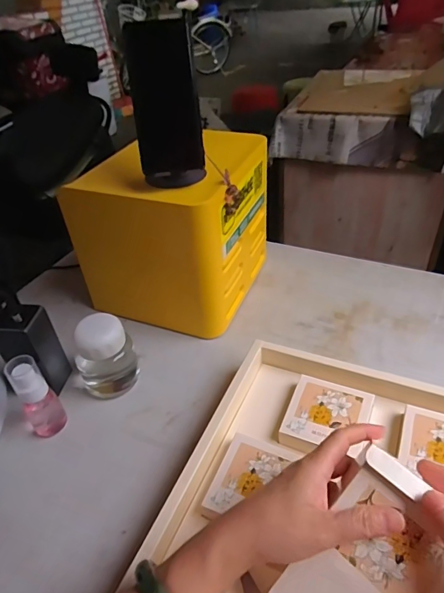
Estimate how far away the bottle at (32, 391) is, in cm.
48.8
